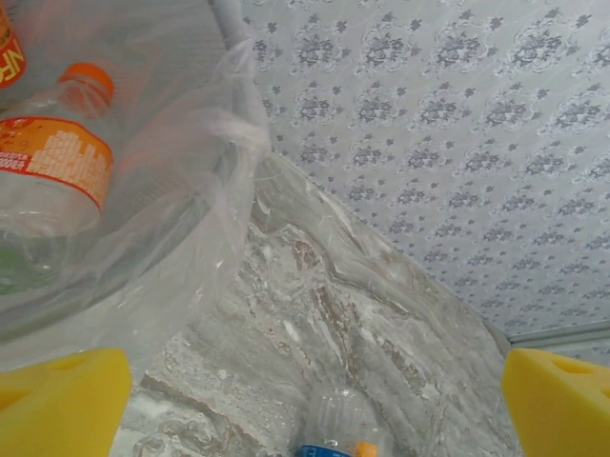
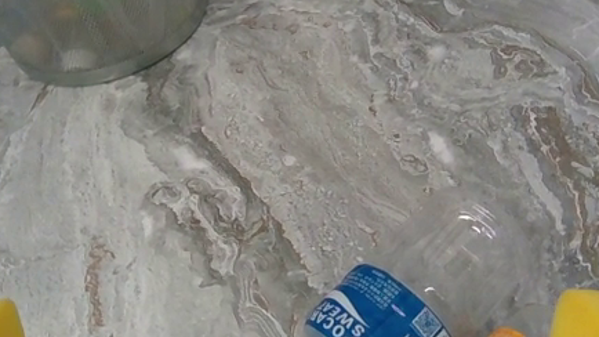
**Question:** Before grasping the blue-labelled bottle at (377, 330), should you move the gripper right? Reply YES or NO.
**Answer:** YES

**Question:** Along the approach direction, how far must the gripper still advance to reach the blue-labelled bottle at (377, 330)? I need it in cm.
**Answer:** 11.9

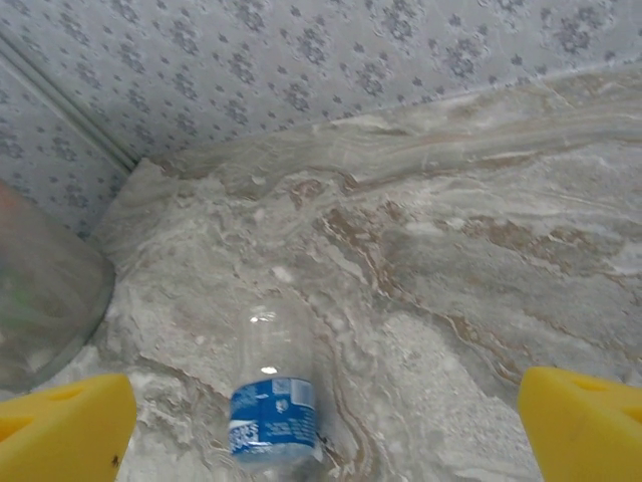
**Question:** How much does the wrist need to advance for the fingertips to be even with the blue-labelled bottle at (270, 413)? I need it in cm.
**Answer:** 12.7

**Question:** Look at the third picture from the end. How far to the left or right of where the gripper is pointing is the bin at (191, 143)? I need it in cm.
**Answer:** left 5.1

